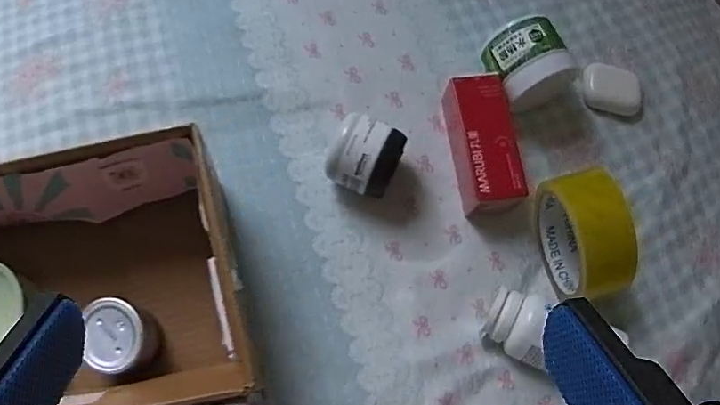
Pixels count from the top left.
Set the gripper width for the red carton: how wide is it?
5.1 cm

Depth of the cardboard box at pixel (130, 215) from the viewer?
40.5 cm

